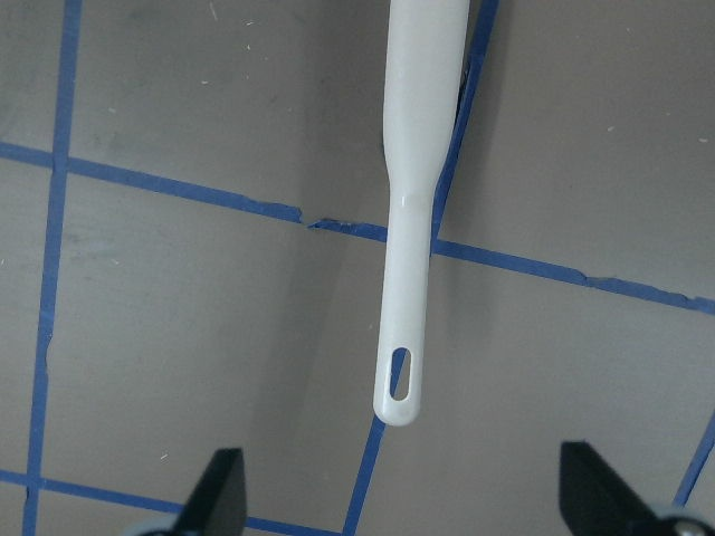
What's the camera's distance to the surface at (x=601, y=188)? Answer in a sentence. The camera depth at the surface at (x=601, y=188) is 32.7 centimetres.
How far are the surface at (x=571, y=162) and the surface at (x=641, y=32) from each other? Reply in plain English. Straight-line distance, the surface at (x=571, y=162) to the surface at (x=641, y=32): 8.2 centimetres.
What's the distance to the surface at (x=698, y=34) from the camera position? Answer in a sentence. The camera depth at the surface at (x=698, y=34) is 30.3 centimetres.
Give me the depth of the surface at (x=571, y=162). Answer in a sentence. Along the camera's viewing axis, the surface at (x=571, y=162) is 32.3 centimetres out.
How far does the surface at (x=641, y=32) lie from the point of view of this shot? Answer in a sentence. As far as I can tell, the surface at (x=641, y=32) is 30.3 centimetres from the camera.
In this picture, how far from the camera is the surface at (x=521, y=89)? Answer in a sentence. The distance from the camera to the surface at (x=521, y=89) is 31.1 centimetres.
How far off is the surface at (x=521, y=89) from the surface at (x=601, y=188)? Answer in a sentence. The vector from the surface at (x=601, y=188) to the surface at (x=521, y=89) has a length of 8.1 centimetres.
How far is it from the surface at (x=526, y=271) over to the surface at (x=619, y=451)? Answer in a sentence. The distance from the surface at (x=526, y=271) to the surface at (x=619, y=451) is 15.8 centimetres.
